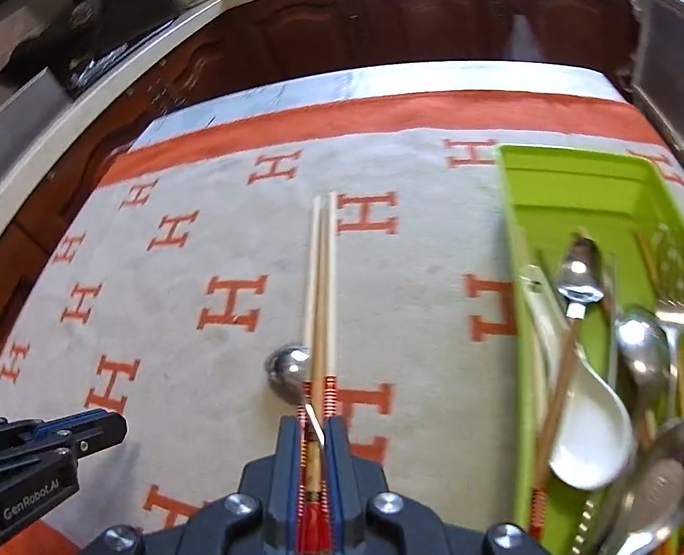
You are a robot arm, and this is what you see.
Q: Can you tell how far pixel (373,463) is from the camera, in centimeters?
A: roughly 9 centimeters
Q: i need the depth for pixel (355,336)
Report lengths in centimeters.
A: roughly 22 centimeters
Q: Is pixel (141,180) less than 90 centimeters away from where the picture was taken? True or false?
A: true
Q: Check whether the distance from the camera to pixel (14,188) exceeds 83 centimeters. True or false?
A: false
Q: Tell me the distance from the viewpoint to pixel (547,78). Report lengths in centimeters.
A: roughly 37 centimeters
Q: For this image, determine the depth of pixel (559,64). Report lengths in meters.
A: roughly 0.81 meters
